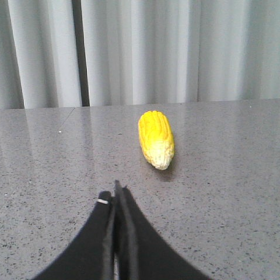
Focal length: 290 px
In the direction the gripper is pointing, how far off is the corn seen at 156,139? -> approximately 0.252 m
Tell me whether the corn seen at 156,139 sits left of the fingers. -> no
